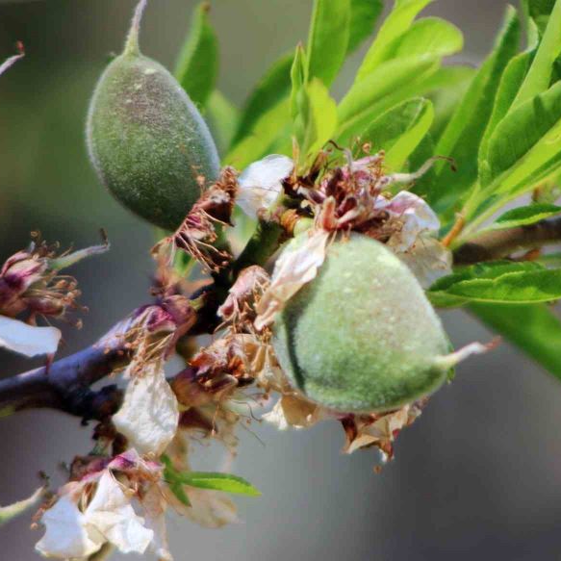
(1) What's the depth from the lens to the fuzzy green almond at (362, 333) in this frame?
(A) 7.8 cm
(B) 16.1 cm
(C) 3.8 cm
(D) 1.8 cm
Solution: B
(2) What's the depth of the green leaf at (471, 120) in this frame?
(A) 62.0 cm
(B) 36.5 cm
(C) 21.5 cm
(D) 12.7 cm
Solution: C
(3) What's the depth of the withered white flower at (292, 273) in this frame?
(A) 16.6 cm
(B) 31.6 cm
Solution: A
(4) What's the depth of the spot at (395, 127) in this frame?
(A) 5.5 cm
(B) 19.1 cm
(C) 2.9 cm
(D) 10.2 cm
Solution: B
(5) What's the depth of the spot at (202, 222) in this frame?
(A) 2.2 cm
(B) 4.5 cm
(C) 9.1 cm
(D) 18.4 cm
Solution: D
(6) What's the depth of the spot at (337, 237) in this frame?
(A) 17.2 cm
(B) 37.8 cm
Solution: A
